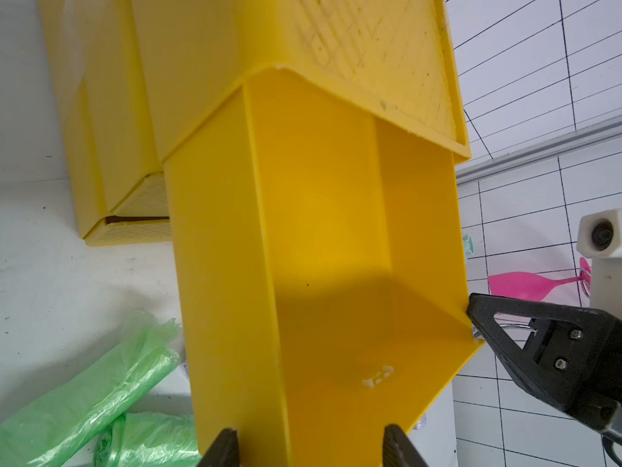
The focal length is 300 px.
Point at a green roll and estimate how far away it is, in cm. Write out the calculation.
Pixel: (54, 425)
Opposite edges: (69, 380), (107, 425)
Apparent size = sqrt((107 - 69)^2 + (425 - 380)^2) = 59 px
Actual size: about 3.6 cm
Distance from the camera = focal length * actual size / apparent size = 300 * 3.6 / 59 = 18.3 cm
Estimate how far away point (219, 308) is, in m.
0.097
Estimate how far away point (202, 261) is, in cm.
10.0
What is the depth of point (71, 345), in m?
0.213
